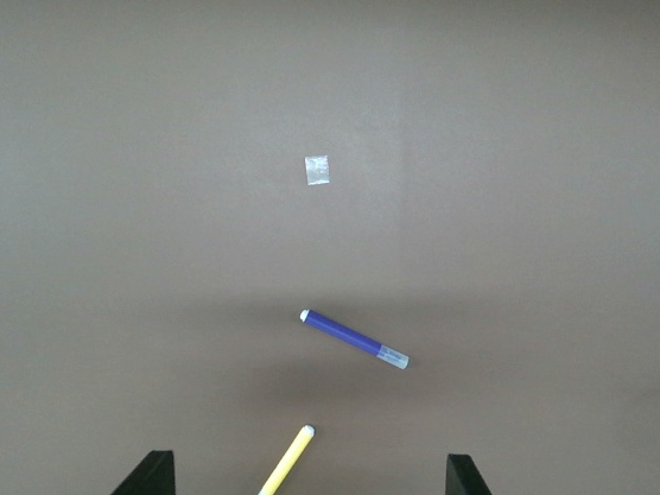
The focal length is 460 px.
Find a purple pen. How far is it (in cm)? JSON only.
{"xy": [309, 317], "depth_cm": 51.8}
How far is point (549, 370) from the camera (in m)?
0.532
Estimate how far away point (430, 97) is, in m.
0.486
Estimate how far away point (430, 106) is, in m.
0.488
